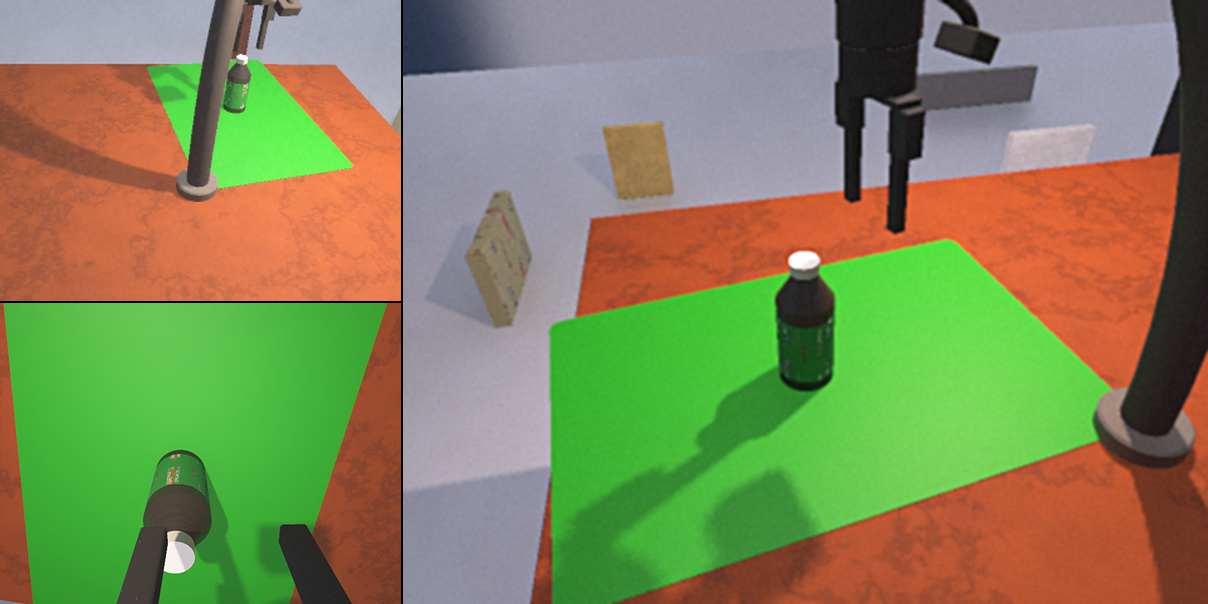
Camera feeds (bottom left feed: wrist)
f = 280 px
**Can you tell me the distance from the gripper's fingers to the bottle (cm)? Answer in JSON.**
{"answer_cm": 9.5}

